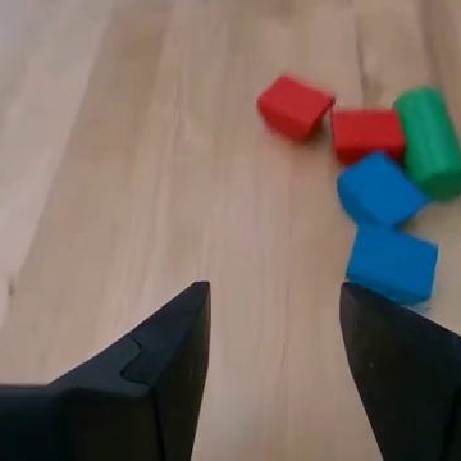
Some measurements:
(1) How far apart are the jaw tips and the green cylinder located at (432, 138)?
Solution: about 0.160 m
